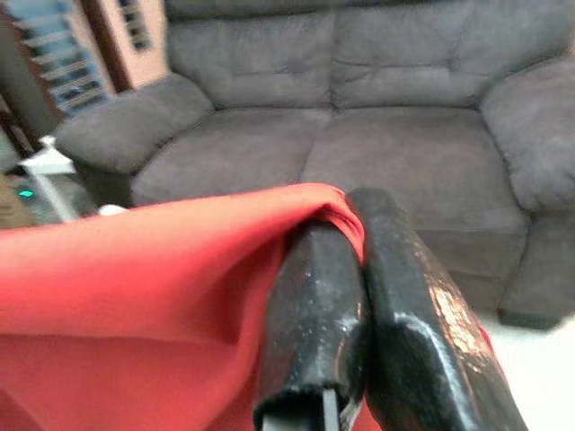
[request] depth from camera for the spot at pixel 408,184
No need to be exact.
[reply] around 84 centimeters
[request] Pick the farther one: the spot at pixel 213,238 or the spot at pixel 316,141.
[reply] the spot at pixel 316,141
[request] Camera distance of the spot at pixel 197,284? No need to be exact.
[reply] around 7 centimeters
